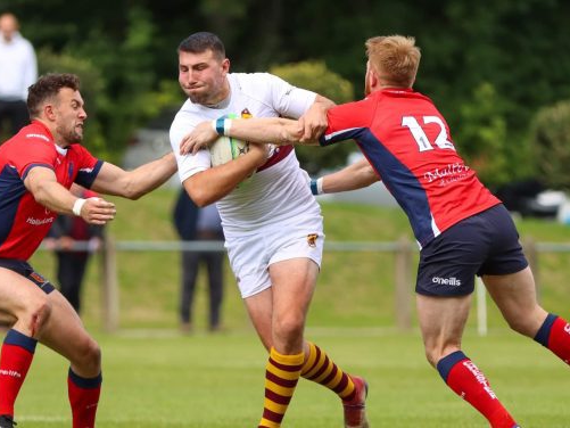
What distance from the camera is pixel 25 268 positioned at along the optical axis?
62.7 feet

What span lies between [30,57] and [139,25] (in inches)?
1323

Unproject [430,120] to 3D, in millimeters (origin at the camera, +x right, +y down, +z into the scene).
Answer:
(794, -511, 17691)

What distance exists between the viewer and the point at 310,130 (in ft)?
57.4

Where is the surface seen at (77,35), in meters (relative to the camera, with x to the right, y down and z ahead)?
(-5.10, -4.38, 79.86)

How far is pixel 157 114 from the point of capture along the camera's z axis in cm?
7318

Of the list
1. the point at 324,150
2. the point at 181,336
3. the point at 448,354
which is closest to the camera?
the point at 448,354

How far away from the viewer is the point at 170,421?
22.1 metres

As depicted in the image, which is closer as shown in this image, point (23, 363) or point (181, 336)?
point (23, 363)

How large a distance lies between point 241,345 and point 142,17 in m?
41.1

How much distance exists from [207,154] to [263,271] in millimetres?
1261

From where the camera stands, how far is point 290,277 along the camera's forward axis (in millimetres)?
18938

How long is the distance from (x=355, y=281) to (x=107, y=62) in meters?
26.8

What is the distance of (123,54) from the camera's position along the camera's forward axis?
76673 mm

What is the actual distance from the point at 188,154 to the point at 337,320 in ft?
95.7

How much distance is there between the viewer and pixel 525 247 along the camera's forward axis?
4501 cm

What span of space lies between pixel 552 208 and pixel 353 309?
2308 centimetres

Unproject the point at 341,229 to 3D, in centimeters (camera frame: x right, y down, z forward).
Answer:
(92, 25, 5275)

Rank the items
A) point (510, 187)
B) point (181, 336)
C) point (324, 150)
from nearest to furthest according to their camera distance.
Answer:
1. point (181, 336)
2. point (324, 150)
3. point (510, 187)

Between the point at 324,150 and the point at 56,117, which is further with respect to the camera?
the point at 324,150

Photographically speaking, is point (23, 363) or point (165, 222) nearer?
point (23, 363)

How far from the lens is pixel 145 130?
62646 millimetres

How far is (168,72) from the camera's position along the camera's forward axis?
79802mm
